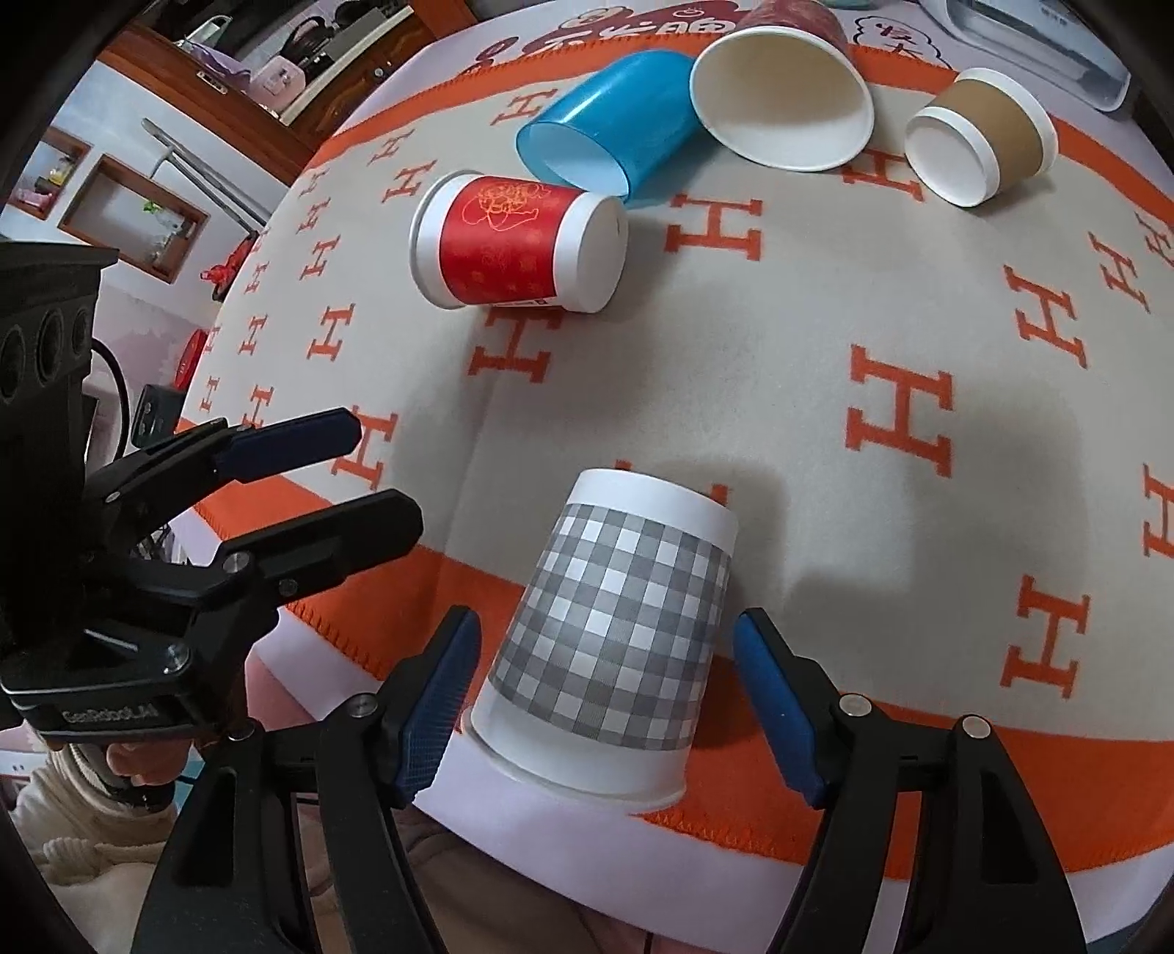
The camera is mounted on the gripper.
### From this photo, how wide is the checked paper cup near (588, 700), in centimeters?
5.4 centimeters

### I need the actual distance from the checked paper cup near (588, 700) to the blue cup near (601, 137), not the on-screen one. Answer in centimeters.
21.3 centimeters

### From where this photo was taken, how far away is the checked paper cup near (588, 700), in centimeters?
10.1 centimeters

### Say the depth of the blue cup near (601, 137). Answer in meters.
0.149 meters

